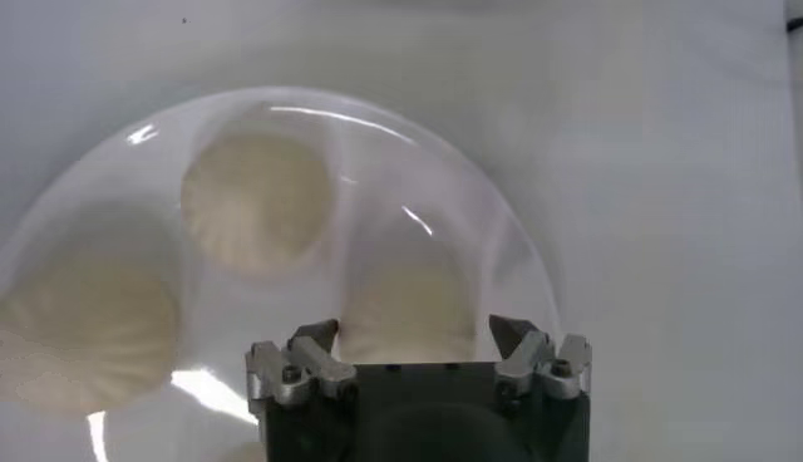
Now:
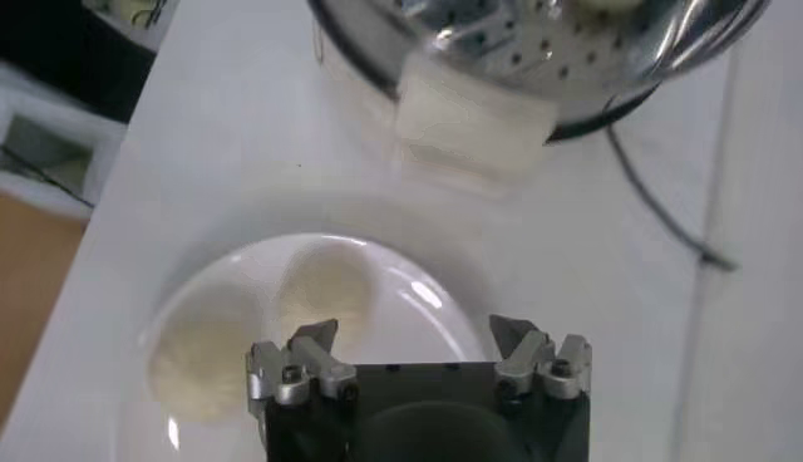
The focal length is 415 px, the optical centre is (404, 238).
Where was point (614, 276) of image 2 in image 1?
[665, 77]
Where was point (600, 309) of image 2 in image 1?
[658, 124]
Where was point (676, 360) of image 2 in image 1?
[783, 170]
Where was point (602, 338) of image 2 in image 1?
[672, 162]
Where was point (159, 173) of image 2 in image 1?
out of view
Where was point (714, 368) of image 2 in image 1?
out of view
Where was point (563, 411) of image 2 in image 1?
on the gripper
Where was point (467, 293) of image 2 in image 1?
[467, 142]
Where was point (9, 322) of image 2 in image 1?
out of view
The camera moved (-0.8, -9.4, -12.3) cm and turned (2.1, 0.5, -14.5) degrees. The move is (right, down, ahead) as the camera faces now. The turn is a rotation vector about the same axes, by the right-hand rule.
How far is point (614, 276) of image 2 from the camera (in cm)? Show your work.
Same point in image 1: (665, 77)
Lens distortion: small
With the camera's turn undone = (665, 77) rotated by (-2.1, -0.5, 14.5) degrees = (687, 163)
Disparity in y = 163 - 276 = -113 px
Pixels from centre = 163 - 238 = -75 px
Depth = (focal length · move down - pixels from centre · move ahead) / disparity = (415 · (-9.4) - (-75) · (-12.3)) / (-113) = (-3901 - 922.5) / (-113) = -4823.5 / (-113) = 42.7 cm
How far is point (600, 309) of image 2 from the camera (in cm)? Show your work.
Same point in image 1: (658, 124)
Lens distortion: small
With the camera's turn undone = (658, 124) rotated by (-2.1, -0.5, 14.5) degrees = (670, 206)
Disparity in y = 206 - 309 = -103 px
Pixels from centre = 206 - 238 = -32 px
Depth = (focal length · move down - pixels from centre · move ahead) / disparity = (415 · (-9.4) - (-32) · (-12.3)) / (-103) = (-3901 - 393.6) / (-103) = -4294.6 / (-103) = 41.7 cm
